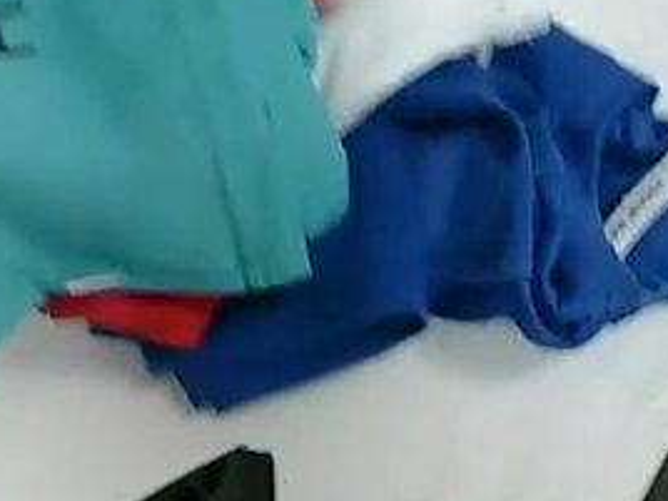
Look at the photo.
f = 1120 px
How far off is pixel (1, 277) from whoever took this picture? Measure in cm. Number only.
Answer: 31.4
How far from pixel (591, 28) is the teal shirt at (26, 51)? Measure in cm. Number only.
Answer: 17.5
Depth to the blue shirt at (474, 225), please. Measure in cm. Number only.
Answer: 31.8
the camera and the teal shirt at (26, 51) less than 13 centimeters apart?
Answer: No
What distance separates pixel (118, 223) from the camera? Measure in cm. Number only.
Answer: 31.0
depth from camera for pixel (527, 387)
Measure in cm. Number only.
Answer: 32.5
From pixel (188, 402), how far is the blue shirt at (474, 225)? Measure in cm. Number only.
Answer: 10.9
